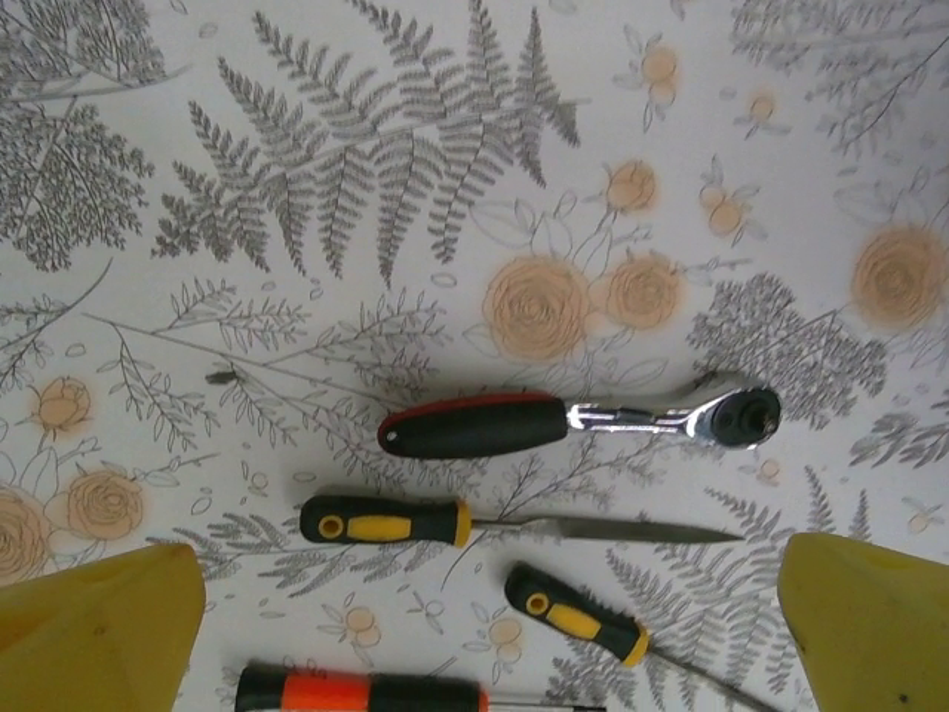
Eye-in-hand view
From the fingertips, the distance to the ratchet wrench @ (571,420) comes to 133 mm.
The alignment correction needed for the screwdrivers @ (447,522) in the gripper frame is 14 mm left and 76 mm down.
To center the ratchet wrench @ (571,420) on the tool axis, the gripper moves 33 mm right and 47 mm down.
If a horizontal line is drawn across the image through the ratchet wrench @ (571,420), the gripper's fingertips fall below it.
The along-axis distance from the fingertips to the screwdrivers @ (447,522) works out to 95 mm.
